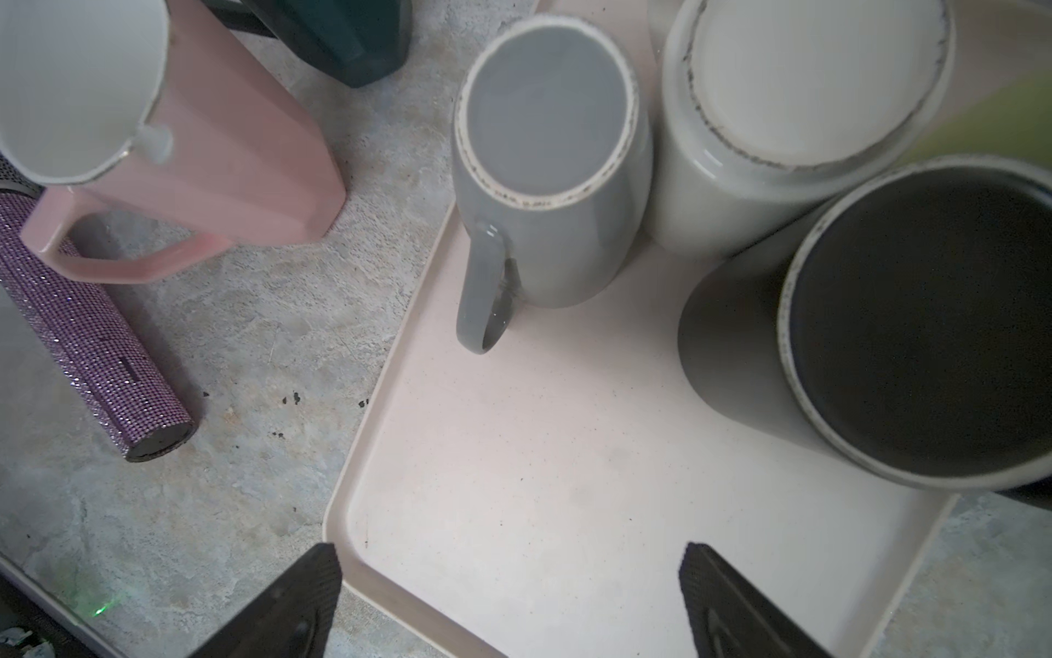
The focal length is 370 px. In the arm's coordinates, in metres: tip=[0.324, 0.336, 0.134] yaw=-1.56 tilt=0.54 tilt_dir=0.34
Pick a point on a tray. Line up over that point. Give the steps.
Tray: pixel (542, 464)
Where the gripper would land: (541, 460)
Offset right in the image ≈ 0.000 m
Offset up in the image ≈ -0.003 m
Image right, in the arm's axes = (cos(yaw), sin(yaw)) = (cos(-1.56), sin(-1.56)) = (0.011, -1.000)
Image up, in the arm's axes = (-sin(yaw), cos(yaw)) = (1.000, 0.011)
Move = offset right × image right + offset up × image up = 0.000 × (0.011, -1.000) + (-0.003) × (1.000, 0.011) = (-0.003, 0.000) m
New position = tip + move = (0.324, 0.336) + (-0.003, 0.000) = (0.321, 0.336) m
Length of the move = √((-0.003)² + 0.000²) = 0.003 m
Lined up already (within 0.02 m)? 0.003 < 0.02, so yes
